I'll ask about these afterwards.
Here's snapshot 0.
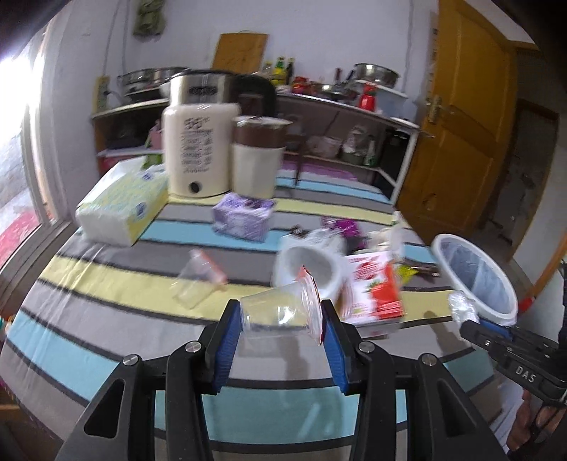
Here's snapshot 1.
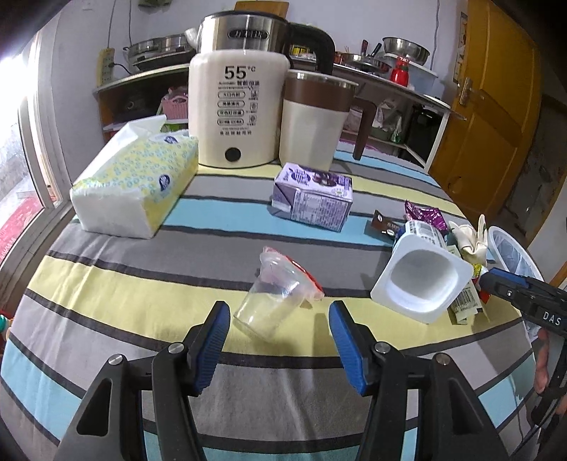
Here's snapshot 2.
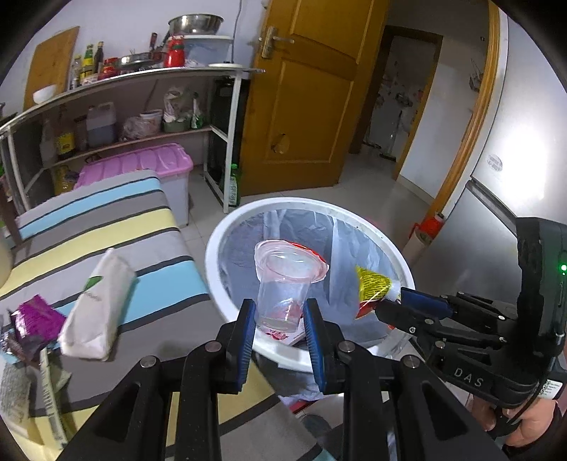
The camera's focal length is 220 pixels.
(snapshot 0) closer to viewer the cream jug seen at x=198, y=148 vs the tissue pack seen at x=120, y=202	The tissue pack.
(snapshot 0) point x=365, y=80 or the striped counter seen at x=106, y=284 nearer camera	The striped counter seen at x=106, y=284.
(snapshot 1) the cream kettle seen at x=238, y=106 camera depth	21.7 cm.
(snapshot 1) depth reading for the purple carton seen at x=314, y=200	18.4 cm.
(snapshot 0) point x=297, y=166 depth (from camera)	35.6 cm.
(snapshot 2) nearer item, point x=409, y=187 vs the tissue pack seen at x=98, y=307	The tissue pack seen at x=98, y=307.
